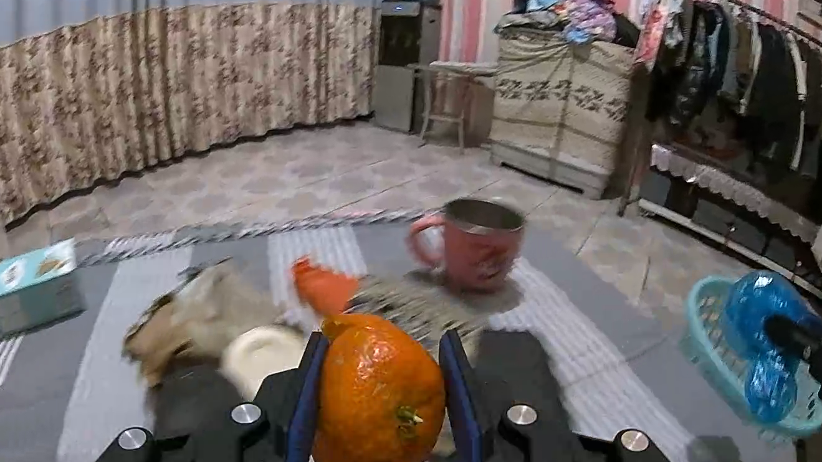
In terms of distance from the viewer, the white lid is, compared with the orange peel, farther.
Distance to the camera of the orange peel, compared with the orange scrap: closer.
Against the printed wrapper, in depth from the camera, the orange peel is closer.
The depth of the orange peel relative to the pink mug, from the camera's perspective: closer.
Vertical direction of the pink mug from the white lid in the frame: up
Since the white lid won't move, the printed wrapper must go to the left in the image to meet it.
